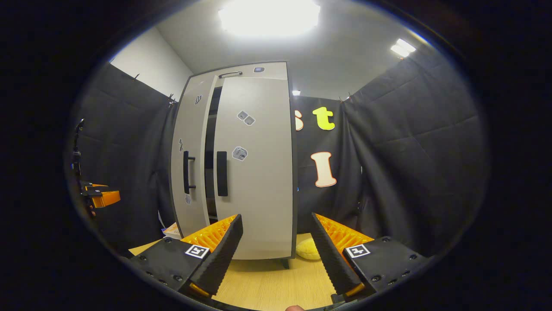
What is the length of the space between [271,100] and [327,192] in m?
0.934

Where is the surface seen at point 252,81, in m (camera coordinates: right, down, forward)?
(-0.081, -0.291, 0.389)

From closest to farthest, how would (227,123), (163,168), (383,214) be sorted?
(227,123), (383,214), (163,168)

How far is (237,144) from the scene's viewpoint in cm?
34.5

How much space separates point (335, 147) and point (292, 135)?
0.851 meters

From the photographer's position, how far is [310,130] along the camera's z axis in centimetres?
117.5

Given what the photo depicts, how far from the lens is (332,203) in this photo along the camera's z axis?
3.392 ft

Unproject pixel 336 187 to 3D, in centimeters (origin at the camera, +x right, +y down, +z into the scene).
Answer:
(50.7, 27.2, 106.4)

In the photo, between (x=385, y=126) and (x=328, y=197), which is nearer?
(x=385, y=126)

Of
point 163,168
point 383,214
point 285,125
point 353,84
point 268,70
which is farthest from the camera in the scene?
point 353,84

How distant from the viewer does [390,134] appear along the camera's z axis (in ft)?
2.300

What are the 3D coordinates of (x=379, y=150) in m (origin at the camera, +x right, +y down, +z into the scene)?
(0.774, -0.074, 0.821)

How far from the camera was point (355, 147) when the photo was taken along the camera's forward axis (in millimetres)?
1103

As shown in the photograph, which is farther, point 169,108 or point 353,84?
point 353,84

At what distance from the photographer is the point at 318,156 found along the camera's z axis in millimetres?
1095

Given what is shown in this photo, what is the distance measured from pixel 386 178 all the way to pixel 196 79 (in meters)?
1.411

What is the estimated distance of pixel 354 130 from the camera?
3.679 ft

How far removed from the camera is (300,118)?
1206 millimetres

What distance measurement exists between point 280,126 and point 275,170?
0.151 m

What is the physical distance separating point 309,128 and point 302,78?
0.960m

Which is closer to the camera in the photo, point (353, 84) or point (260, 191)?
point (260, 191)

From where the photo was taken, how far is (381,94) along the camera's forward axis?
711 mm

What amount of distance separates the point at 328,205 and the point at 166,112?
182.7cm
